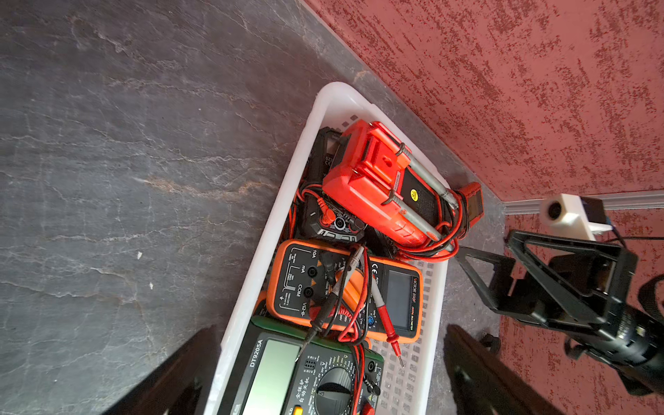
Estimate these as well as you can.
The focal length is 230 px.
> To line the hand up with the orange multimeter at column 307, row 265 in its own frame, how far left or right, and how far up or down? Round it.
2 centimetres left; 7 centimetres down
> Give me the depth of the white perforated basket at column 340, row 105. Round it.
~25 centimetres
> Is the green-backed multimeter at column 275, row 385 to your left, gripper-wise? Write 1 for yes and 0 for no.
1
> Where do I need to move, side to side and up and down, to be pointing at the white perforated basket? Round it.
1 centimetre to the right; 6 centimetres up
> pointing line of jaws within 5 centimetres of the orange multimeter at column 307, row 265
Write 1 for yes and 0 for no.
0
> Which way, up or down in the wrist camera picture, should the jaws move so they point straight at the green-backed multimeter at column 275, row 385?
Down
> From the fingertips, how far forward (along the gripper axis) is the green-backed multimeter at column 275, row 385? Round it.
~5 centimetres
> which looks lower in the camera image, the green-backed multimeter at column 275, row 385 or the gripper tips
The green-backed multimeter at column 275, row 385
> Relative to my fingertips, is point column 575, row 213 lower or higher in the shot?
Higher
